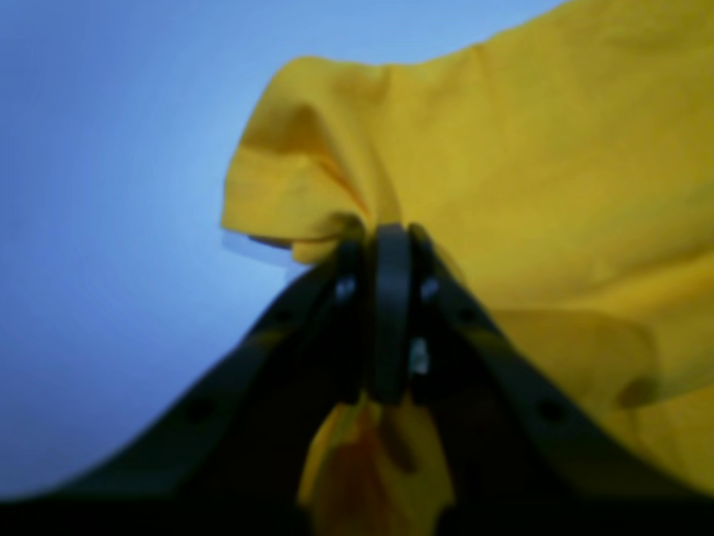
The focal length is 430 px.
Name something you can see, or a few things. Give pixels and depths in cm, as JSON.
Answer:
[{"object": "yellow cloth", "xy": [576, 141], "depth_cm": 12.6}]

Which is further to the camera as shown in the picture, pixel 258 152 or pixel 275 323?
pixel 258 152

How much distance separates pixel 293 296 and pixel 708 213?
0.123m

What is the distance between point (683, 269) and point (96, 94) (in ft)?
0.654

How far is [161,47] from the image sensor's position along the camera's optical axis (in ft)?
0.484

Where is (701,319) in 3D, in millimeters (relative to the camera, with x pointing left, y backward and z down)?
(-102, -119, 15)

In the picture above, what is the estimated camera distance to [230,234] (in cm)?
14.1

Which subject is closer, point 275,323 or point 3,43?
point 275,323

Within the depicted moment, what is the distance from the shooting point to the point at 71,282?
0.494 feet

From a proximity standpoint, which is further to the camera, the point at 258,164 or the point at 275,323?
the point at 258,164

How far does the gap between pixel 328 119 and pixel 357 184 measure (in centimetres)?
1.9

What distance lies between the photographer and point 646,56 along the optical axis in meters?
0.127

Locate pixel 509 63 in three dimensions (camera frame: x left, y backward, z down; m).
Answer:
(-0.046, -0.127, -0.062)

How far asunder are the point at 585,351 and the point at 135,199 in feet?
0.498

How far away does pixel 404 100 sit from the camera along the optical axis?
12.7 centimetres

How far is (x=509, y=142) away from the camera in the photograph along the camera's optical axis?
12.7 centimetres

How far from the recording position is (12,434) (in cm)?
15.3

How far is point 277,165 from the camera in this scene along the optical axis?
0.416 ft
